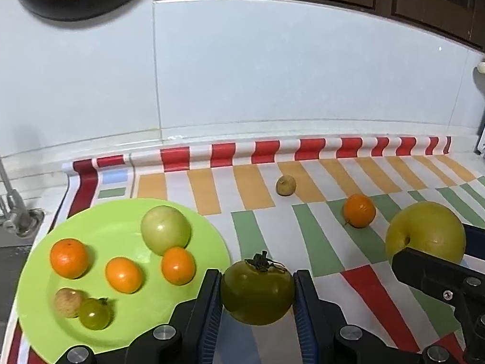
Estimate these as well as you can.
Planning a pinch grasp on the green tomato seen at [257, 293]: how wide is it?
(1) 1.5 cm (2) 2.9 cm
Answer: 2
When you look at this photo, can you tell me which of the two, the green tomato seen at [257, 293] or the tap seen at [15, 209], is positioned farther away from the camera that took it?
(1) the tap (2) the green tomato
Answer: 1
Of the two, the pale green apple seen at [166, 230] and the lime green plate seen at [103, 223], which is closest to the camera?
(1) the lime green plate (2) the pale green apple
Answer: 2
